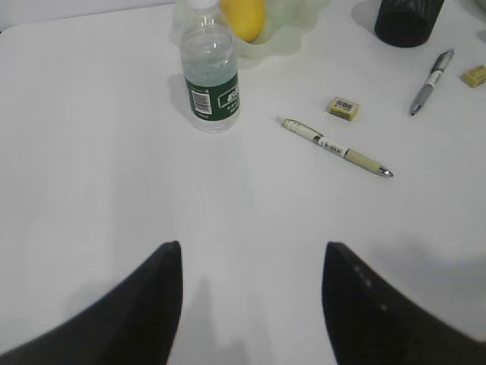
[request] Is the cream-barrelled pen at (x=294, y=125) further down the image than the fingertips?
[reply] No.
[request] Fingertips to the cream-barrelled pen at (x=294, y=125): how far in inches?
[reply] Approximately 13.6 inches.
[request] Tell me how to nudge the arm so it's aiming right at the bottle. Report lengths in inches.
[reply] 1.5 inches to the left and 1.9 inches up.
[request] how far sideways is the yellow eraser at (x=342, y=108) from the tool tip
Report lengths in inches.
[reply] 4.5 inches to the right.
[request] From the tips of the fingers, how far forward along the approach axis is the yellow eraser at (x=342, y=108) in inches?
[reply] Approximately 13.9 inches.
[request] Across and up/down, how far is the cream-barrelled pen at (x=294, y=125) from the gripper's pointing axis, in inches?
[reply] 2.2 inches to the right and 1.5 inches down.
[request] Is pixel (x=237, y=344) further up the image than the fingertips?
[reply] No.
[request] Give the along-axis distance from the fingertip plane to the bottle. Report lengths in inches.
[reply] Approximately 11.2 inches.
